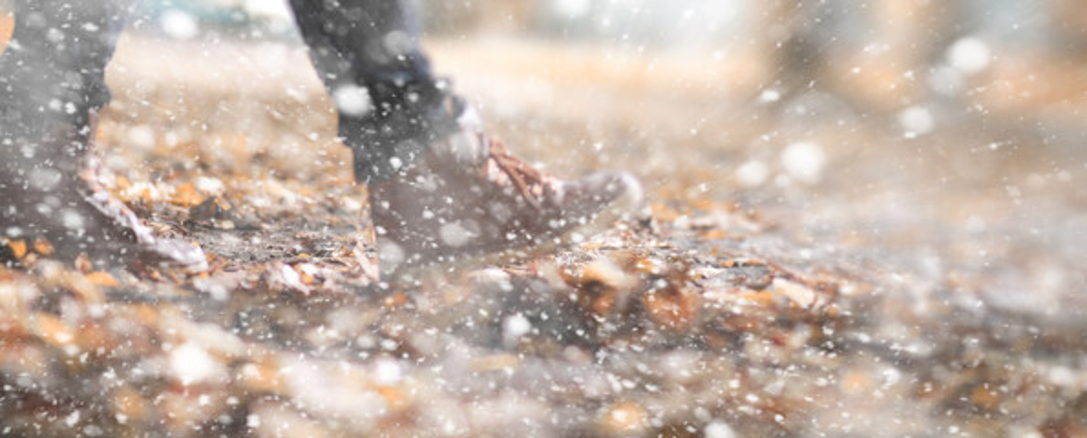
**Question:** At what distance from the camera does the walking shoe at 486,205 appear?
**Answer:** 27.4 inches

**Question:** What's the span of the walking shoe at 486,205 along its longest direction?
**Answer:** 10.6 inches

**Question:** The walking shoe at 486,205 from the shoe sole at 530,250, distance?
**Answer:** 2.9 inches

**Question:** Along its longest axis, how long is the shoe sole at 530,250?
**Answer:** 11.7 inches

